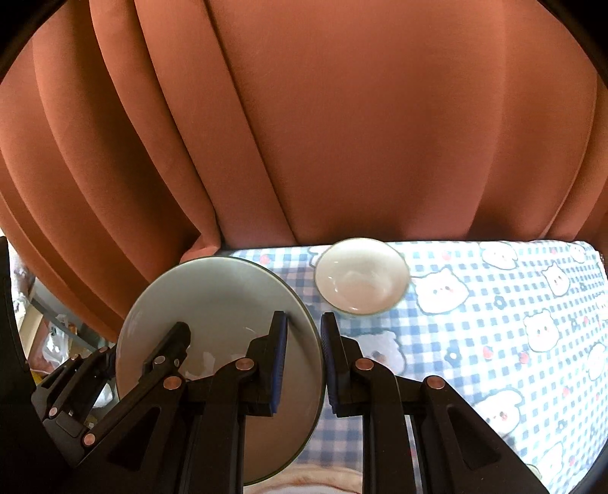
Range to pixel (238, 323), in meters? ~0.136m
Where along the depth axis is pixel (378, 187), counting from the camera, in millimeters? ~323mm
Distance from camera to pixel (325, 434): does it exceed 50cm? No
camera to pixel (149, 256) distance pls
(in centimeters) ~41.4cm
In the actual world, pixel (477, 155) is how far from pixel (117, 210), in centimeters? ~59.7cm
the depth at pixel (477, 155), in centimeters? ~24.7cm
